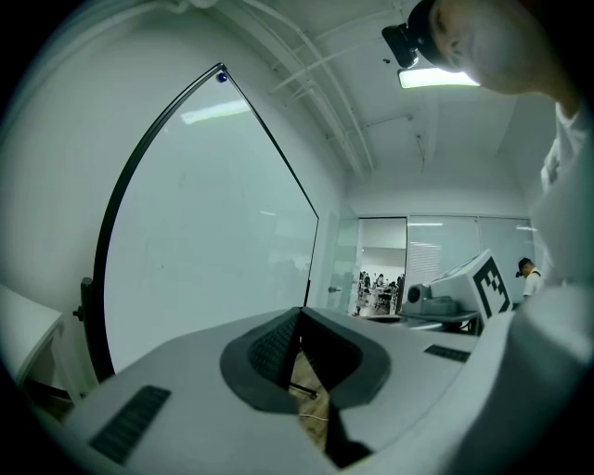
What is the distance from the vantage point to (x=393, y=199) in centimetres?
205.0

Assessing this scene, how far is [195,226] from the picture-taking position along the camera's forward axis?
0.275 m

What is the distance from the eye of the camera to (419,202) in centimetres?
179.3

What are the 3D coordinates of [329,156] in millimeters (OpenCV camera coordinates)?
(532, -1335, 2073)

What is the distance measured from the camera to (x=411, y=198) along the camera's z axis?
188.1 cm

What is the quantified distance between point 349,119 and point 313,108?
546mm

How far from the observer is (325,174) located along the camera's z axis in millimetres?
1934

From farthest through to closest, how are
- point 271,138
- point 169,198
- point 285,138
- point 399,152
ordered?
1. point 399,152
2. point 285,138
3. point 271,138
4. point 169,198

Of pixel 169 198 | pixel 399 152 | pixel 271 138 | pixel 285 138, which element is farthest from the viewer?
pixel 399 152

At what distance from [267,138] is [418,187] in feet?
8.525

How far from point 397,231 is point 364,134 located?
1.682 meters

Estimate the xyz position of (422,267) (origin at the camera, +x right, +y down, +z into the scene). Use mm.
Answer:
(1778, 427, 1574)

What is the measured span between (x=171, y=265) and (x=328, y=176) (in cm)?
215.4

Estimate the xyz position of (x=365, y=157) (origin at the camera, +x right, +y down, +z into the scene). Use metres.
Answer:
(1.227, -1.461, 2.188)

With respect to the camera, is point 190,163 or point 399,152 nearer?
point 190,163

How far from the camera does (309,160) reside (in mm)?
1625

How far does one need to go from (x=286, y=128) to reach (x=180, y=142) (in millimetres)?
1490

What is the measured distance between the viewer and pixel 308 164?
1.619 meters

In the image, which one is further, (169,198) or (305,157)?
(305,157)

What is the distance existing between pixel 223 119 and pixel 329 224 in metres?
1.852

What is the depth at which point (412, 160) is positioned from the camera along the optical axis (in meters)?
1.936

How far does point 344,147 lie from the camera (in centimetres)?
190.4

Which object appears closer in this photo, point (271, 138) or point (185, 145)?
point (185, 145)
